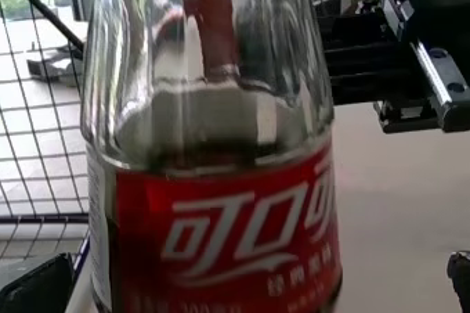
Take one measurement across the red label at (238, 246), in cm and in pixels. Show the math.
True size ≈ 4.2 cm
Edge pixels: (119, 265), (336, 231)
Apparent size = √((336 - 119)² + (265 - 231)²) = 220 px
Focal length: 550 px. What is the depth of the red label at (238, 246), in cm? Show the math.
Depth = focal length × true size / apparent size = 550 × 4.2 / 220 = 10.5 cm
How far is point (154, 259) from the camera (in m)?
0.098
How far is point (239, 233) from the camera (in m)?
0.094
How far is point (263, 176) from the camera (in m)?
0.093
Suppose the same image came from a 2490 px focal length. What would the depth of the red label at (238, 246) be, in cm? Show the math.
Depth = focal length × true size / apparent size = 2490 × 4.2 / 220 = 47.5 cm
